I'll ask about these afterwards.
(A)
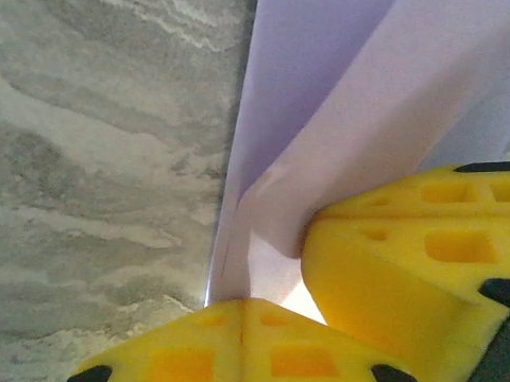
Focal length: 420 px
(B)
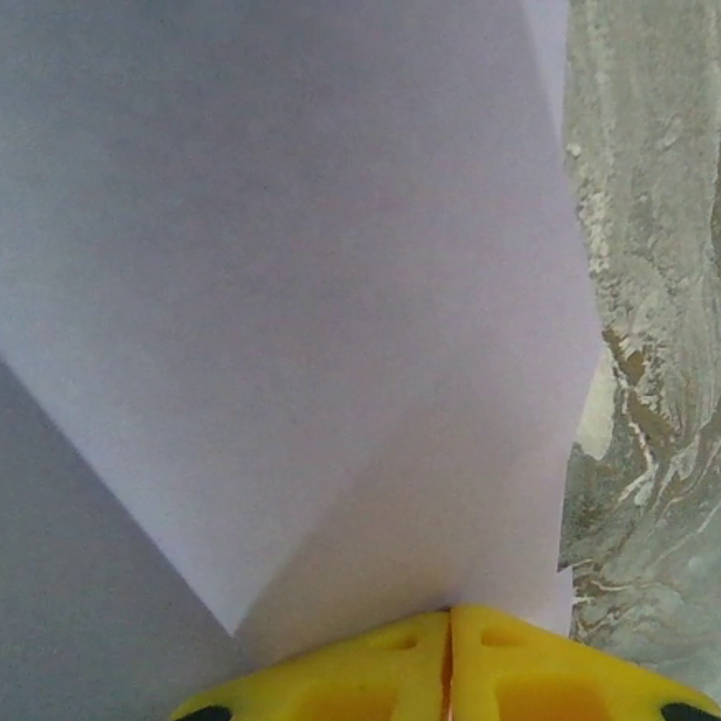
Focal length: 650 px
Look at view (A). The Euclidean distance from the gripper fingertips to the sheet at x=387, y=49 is 7 cm.
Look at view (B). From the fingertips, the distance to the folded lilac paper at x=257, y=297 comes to 6 cm.
